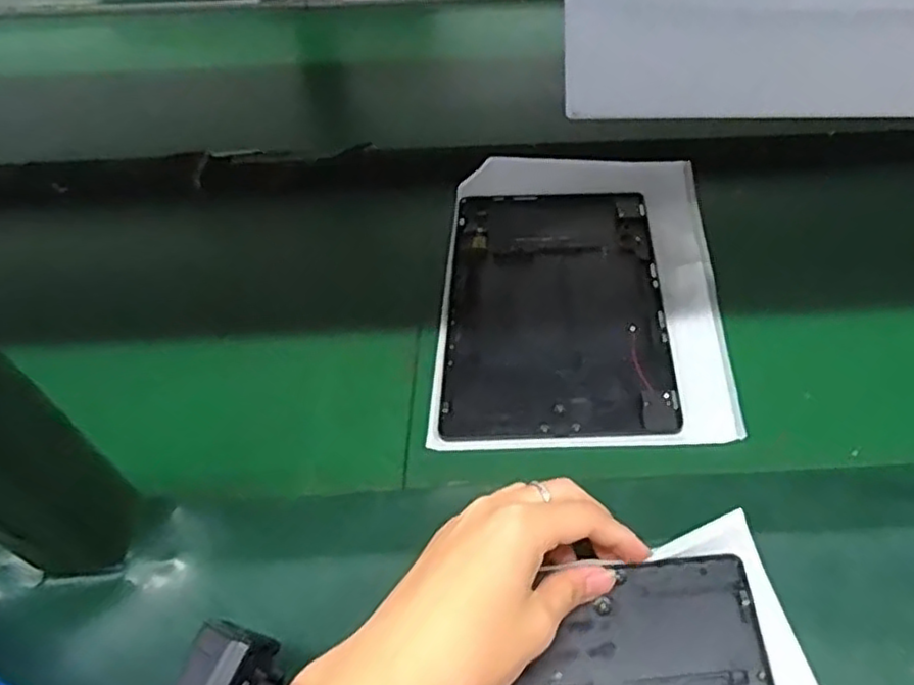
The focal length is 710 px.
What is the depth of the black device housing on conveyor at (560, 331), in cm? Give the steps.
Edge pixels: (562, 194), (562, 438)
Physical span ≈ 18.2 cm
Span in the image = 438 − 194 = 244 px
Depth = focal length × physical span / span in the image = 710 × 18.2 / 244 = 53.0 cm
